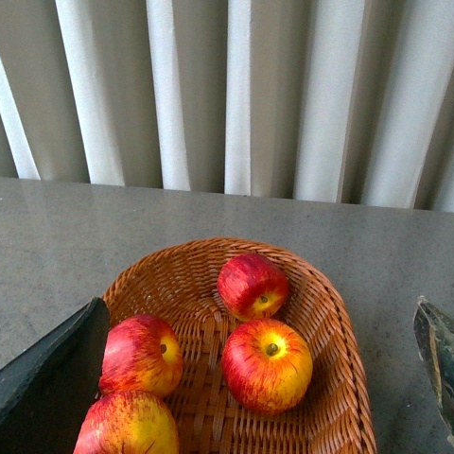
Along the direction of approach, how far does the wicker basket at (170,284) lie ahead of the tips? I need it in cm. A rough figure will do.
Answer:
About 26 cm.
Estimate how far the wicker basket at (170,284) sits to the left or right of the gripper tips. I need it in cm. A rough figure will do.
Answer:
Left: 7 cm.
